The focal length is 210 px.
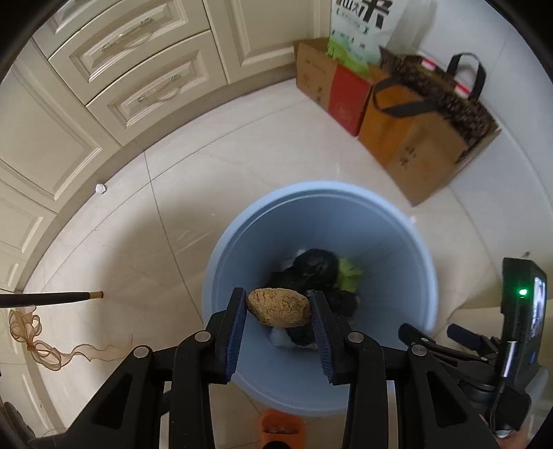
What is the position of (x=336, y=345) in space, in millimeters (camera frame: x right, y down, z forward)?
(24, 42, 77)

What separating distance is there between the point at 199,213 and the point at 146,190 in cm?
19.2

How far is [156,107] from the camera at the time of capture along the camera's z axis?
0.416 metres

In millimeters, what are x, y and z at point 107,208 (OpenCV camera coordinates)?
(-501, -97, 487)

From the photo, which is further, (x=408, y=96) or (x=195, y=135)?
(x=195, y=135)

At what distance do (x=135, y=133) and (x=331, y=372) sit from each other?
2.141ft

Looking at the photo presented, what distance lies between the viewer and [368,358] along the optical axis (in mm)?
65

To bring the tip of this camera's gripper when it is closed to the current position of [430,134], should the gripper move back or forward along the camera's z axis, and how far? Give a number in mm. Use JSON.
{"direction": "forward", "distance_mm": 127}

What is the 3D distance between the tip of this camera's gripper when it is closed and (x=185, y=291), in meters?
0.345

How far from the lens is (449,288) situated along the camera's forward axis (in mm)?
362

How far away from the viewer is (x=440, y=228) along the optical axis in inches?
15.75

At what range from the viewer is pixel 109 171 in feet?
1.594

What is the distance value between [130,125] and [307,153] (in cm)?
47.5

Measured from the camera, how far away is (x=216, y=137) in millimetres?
507

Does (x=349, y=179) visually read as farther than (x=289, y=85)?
No

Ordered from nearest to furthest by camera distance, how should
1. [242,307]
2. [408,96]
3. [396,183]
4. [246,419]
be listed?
[242,307] < [408,96] < [246,419] < [396,183]

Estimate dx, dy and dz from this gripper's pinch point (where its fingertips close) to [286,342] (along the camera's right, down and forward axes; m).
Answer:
(0.014, 0.108, 0.151)

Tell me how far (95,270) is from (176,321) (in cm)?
31.6

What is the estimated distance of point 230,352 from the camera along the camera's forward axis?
0.074 m

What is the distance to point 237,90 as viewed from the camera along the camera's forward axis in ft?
1.696

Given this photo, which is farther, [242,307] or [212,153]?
[212,153]

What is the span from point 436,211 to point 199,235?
554 millimetres

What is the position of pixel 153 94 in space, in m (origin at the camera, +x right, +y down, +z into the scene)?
(-0.306, -0.366, 0.377)

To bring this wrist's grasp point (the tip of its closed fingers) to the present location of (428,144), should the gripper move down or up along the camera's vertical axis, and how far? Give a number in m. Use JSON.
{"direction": "up", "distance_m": 0.204}

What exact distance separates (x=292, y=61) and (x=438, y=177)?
0.533 meters

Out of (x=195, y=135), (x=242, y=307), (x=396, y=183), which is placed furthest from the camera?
(x=195, y=135)

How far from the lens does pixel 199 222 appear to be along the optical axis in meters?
0.447
